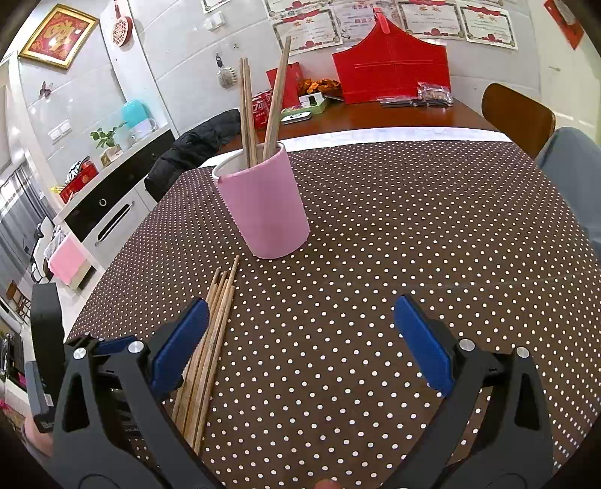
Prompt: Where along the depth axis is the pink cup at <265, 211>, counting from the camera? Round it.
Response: Approximately 0.23 metres

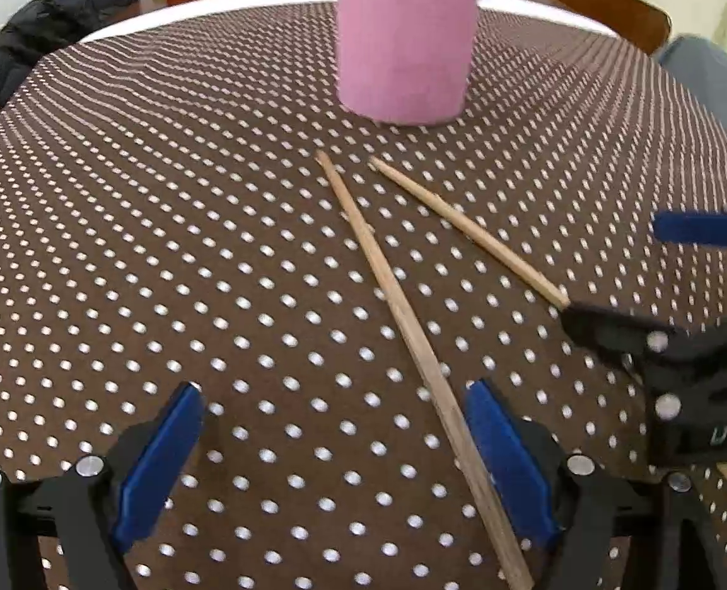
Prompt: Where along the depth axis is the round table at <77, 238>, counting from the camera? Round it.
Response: Approximately 0.16 metres

